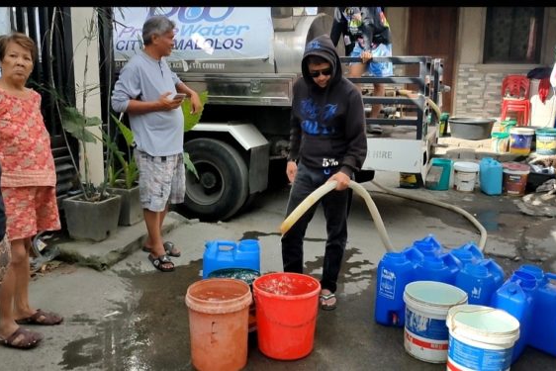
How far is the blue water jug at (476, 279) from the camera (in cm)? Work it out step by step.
Opposite edges: (454, 281), (503, 281)
Real size ≈ 27.9 cm
Apparent size = 503 - 454 = 49 px
Focal length ≈ 520 px
Depth = focal length · real size / apparent size = 520 · 27.9 / 49 = 296.1 cm
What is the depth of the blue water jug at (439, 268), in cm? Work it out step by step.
Opposite edges: (420, 268), (458, 268)
Real size ≈ 23.2 cm
Apparent size = 458 - 420 = 38 px
Depth = focal length · real size / apparent size = 520 · 23.2 / 38 = 317.5 cm
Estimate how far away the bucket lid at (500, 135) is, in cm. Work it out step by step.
Opposite edges: (491, 135), (509, 135)
Real size ≈ 32.1 cm
Apparent size = 509 - 491 = 18 px
Depth = focal length · real size / apparent size = 520 · 32.1 / 18 = 927.3 cm
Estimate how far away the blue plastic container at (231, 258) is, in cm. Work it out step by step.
Opposite edges: (202, 259), (260, 257)
Real size ≈ 35.7 cm
Apparent size = √((260 - 202)² + (259 - 257)²) = 58 px
Depth = focal length · real size / apparent size = 520 · 35.7 / 58 = 320.1 cm
